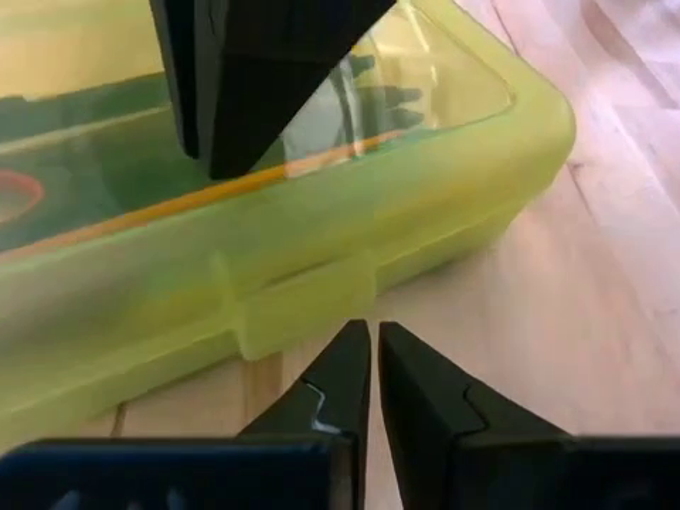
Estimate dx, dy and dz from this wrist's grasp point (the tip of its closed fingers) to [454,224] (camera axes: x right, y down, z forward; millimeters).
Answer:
(26, -30, 31)

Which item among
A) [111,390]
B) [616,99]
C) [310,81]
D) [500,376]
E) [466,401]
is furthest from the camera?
[616,99]

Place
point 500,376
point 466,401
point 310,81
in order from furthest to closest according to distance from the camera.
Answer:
point 500,376 → point 310,81 → point 466,401

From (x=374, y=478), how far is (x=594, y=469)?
0.10 m

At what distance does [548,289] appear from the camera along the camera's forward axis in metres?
0.17

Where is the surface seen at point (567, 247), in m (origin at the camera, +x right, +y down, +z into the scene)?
(0.092, -0.003, 0.187)

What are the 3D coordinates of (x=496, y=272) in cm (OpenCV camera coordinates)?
(5.9, 0.7, 17.3)

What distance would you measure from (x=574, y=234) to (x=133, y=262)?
6.72 inches

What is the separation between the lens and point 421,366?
0.259ft

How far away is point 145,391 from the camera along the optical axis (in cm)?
13.1

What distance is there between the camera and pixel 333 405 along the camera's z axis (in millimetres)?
65

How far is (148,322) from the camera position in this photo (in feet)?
0.34

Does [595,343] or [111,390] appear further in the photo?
[595,343]

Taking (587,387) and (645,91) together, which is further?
(645,91)

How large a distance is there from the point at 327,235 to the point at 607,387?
0.11 metres

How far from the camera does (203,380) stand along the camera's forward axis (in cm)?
13.7

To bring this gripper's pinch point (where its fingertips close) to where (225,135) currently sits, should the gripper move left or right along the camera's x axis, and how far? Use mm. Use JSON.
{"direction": "left", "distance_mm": 32}

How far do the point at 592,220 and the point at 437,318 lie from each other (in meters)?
0.09

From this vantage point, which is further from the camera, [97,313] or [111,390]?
[111,390]

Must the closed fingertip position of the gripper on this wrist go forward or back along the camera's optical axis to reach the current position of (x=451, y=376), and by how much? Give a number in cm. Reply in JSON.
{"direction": "back", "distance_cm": 3.4}

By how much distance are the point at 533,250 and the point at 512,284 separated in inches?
0.86

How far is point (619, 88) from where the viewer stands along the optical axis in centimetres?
26.7

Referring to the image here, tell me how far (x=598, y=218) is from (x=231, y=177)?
0.17 meters

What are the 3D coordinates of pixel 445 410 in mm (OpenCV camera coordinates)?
(15, 22, 64)

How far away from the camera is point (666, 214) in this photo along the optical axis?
20.7 centimetres

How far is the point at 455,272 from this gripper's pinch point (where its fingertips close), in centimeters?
7.2

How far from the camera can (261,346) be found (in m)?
0.14
